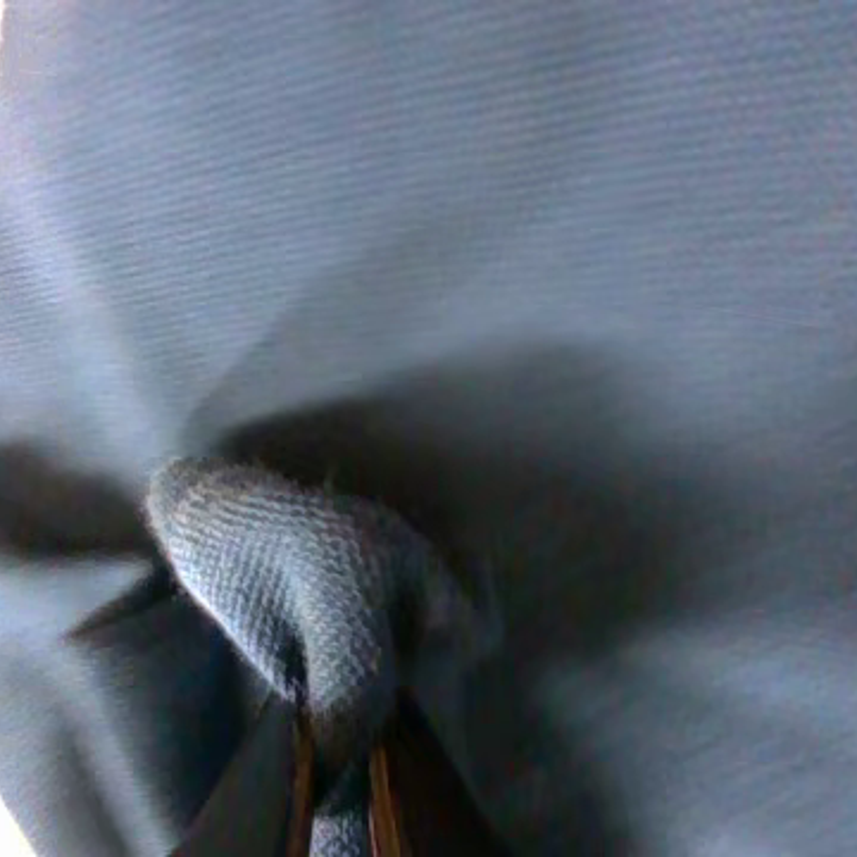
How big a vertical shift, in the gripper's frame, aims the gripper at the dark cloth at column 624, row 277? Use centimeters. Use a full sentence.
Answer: The vertical component of the dark cloth at column 624, row 277's offset from the gripper axis, in the wrist image, is 5.1 cm up.
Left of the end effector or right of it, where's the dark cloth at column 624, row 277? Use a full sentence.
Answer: To reach the dark cloth at column 624, row 277, the hand has to go right.
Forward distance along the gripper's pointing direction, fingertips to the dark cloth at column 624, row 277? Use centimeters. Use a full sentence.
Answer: In the gripper's forward direction, the gap from the tips to the dark cloth at column 624, row 277 measures 0.9 cm.
